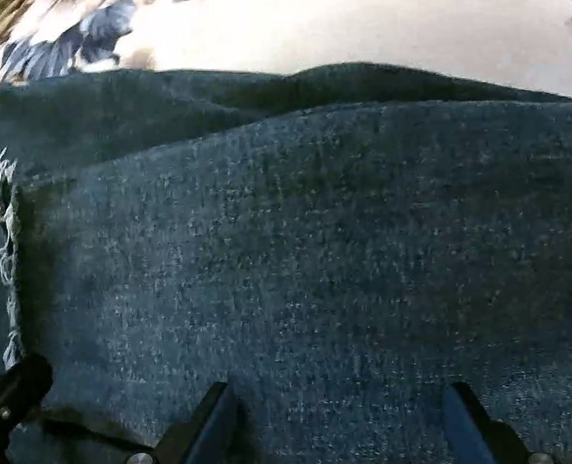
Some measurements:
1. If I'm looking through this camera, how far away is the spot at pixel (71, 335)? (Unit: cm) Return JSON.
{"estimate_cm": 16.8}
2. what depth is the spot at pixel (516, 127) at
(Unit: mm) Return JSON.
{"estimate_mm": 133}
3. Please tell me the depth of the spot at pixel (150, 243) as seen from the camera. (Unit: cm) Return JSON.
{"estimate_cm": 16.2}
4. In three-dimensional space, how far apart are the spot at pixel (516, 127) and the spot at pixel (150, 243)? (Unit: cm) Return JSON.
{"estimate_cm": 17.0}
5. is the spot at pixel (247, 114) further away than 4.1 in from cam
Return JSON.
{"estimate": true}
